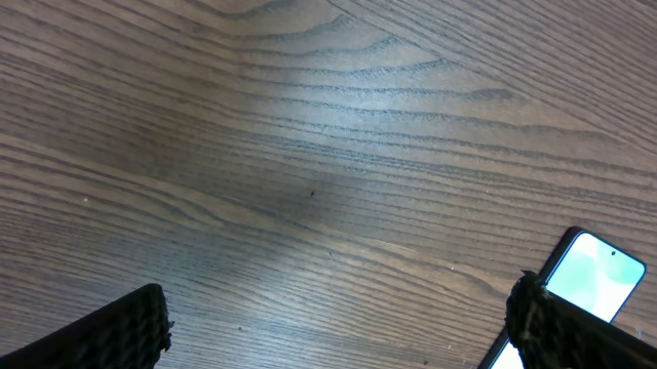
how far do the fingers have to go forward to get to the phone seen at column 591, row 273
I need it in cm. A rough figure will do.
approx. 12 centimetres
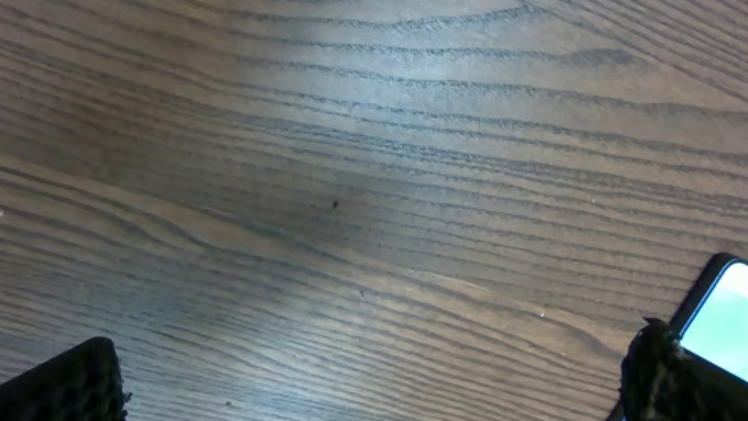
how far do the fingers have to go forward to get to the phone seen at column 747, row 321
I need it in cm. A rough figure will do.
approx. 12 centimetres
